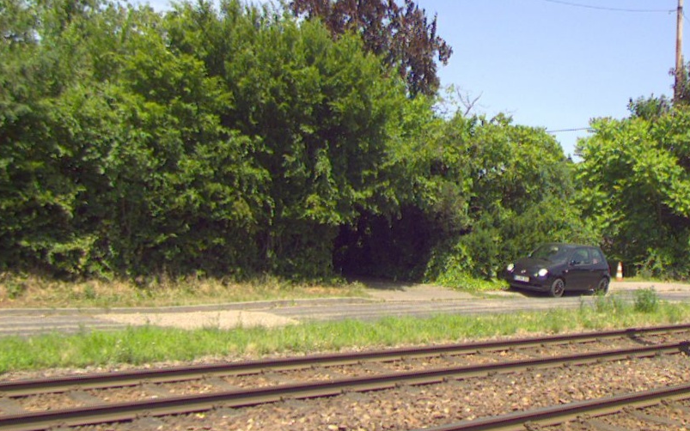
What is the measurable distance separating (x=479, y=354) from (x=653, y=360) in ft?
7.52

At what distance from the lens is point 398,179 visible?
76.1ft

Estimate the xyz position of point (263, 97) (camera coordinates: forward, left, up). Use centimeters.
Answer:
(1984, 187, 260)

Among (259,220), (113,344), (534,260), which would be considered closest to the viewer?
(113,344)

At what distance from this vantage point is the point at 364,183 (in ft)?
71.9

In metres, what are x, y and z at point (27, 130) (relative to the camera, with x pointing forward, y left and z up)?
(16.61, 6.06, 1.54)

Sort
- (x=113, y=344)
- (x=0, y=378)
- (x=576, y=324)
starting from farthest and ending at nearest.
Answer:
(x=576, y=324) > (x=113, y=344) > (x=0, y=378)

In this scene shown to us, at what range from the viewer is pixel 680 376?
9862mm

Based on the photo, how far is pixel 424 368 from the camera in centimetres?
909

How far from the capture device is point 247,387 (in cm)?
768

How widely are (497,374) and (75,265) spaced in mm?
11115

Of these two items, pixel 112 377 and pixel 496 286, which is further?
pixel 496 286

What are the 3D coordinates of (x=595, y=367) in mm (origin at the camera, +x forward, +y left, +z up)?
(10210, -3061, -1782)

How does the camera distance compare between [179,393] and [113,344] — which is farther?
[113,344]

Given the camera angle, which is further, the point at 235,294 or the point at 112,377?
the point at 235,294

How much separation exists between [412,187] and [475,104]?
483 centimetres

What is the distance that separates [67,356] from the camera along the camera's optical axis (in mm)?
9235

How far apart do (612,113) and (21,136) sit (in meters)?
26.1

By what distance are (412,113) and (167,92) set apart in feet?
27.0

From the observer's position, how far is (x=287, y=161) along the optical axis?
789 inches

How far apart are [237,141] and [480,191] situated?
9.43 m

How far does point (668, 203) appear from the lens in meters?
32.7

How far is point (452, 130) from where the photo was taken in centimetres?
2446
